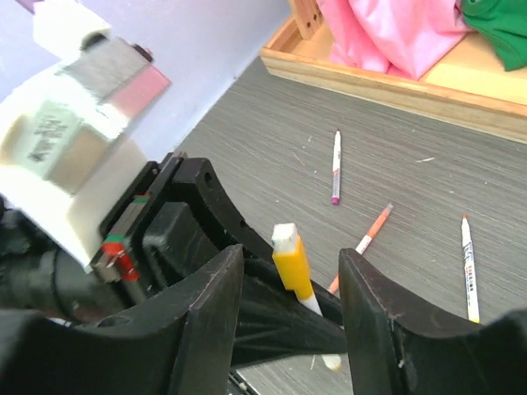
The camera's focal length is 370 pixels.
Input: Leave the rightmost of the two items and take the other. Which one gets taken, the orange pen at pixel (378, 224) or the yellow pen cap at pixel (291, 260)?
Output: the yellow pen cap
Input: From the camera's view, is it untrue that the yellow pen cap at pixel (291, 260) is not to the left of the orange pen at pixel (378, 224)?
Output: yes
